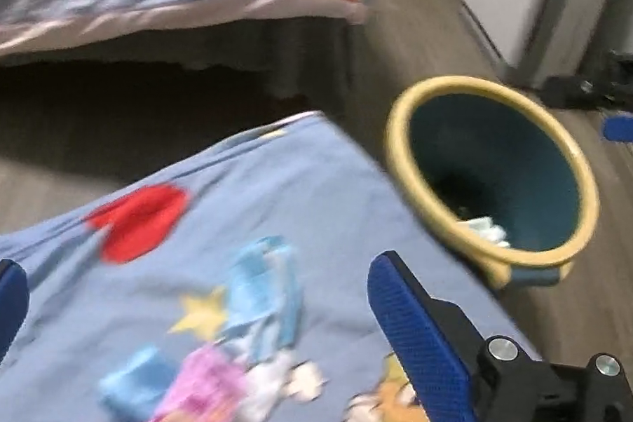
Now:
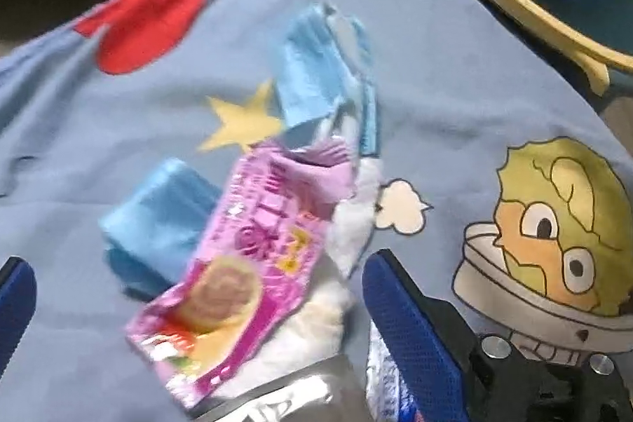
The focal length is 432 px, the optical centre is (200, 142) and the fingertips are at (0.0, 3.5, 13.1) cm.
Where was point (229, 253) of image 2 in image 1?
[180, 409]
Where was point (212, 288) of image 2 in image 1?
out of view
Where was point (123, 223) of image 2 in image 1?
[113, 384]
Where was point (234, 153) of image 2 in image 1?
[192, 339]
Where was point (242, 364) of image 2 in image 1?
out of view
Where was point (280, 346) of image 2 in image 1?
out of view
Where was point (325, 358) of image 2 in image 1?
out of view
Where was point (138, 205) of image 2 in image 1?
[124, 375]
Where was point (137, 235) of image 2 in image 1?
[122, 392]
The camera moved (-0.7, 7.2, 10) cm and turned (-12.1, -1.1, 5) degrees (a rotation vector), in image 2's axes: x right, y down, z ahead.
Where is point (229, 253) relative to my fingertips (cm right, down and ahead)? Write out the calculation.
Same point in image 1: (180, 409)
Lens distortion: too large to triangulate
Depth ≈ 15.9 cm
Right of the camera = (x - centre x) * depth / focal length = (229 - 200) * 15.9 / 432 = 1.1 cm
Down from the camera = (y - centre y) * depth / focal length = (253 - 142) * 15.9 / 432 = 4.1 cm
From the fingertips = (right, down, depth) - fingertips = (1.1, 4.1, 15.9) - (0.0, 3.5, 13.1) = (1.1, 0.6, 2.8) cm
If I closed now, would that point be between the fingertips? no
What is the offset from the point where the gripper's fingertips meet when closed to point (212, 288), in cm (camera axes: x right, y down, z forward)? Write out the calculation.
Same point in image 1: out of view, so can't triangulate
Depth ≈ 15.6 cm
Right of the camera ≈ 0.5 cm
Down from the camera ≈ 5.5 cm
From the fingertips = (right, down, depth) - fingertips = (0.5, 5.5, 15.6) - (0.0, 3.5, 13.1) = (0.5, 2.0, 2.5) cm
If I closed now, would that point be between the fingertips? no
